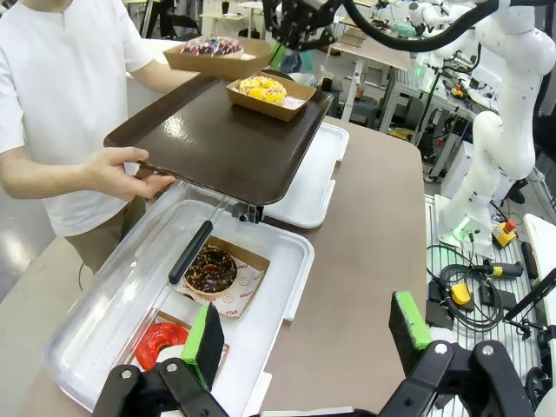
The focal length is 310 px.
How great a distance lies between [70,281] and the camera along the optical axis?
1.295 metres

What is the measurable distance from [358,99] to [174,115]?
197.9cm

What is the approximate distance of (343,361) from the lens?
0.447m

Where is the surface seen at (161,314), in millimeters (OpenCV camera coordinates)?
(-191, 140, 447)

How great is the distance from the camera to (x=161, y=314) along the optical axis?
44.6 cm

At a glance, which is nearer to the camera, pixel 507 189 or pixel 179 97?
pixel 179 97

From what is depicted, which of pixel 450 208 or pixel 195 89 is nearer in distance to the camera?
pixel 195 89

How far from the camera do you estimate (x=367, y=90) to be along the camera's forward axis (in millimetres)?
2363

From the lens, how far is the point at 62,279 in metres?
1.293

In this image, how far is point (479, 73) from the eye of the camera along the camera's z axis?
1.682 meters

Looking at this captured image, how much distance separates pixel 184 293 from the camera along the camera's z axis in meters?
0.470

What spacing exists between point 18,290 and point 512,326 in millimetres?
2055

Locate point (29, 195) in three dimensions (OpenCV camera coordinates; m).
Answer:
(-0.402, -0.045, 0.376)

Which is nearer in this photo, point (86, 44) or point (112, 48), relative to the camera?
point (86, 44)

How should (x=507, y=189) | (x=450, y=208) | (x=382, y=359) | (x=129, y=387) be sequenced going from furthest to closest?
(x=507, y=189) → (x=450, y=208) → (x=382, y=359) → (x=129, y=387)

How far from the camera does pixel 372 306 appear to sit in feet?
1.725

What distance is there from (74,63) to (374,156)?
78.0 centimetres

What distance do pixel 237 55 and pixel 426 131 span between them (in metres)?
2.097

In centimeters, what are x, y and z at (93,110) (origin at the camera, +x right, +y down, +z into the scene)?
(-38.6, -22.8, 52.3)

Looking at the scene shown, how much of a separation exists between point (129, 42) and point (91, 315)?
58.1 centimetres

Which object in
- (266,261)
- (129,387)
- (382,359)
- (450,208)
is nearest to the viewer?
(129,387)

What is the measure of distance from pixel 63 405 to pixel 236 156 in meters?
0.470

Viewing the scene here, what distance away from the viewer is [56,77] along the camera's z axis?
410 mm
